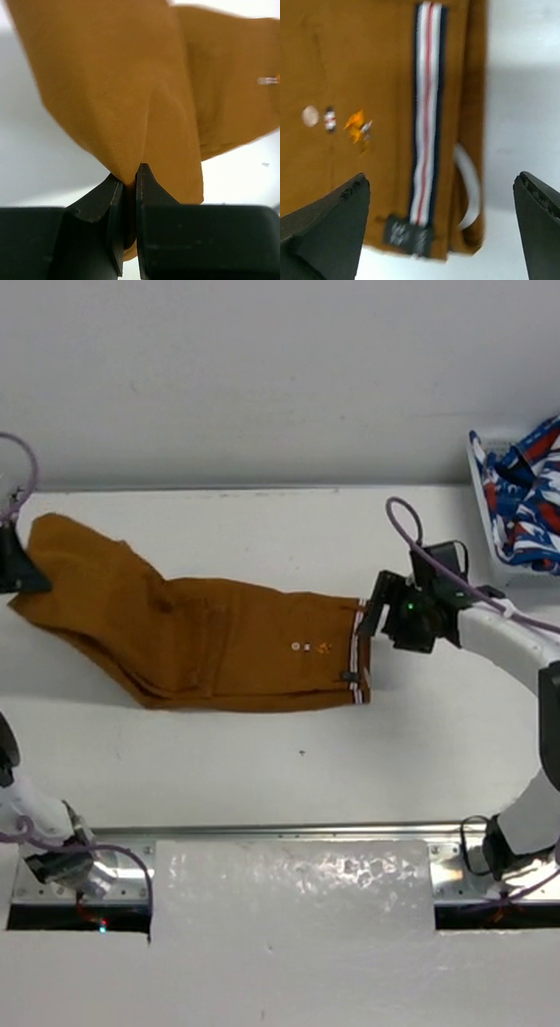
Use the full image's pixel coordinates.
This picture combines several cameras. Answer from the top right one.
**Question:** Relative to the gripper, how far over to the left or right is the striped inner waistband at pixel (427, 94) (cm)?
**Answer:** Left 0.4 cm

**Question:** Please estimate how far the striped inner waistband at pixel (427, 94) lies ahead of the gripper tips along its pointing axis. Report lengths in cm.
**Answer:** 5.1 cm

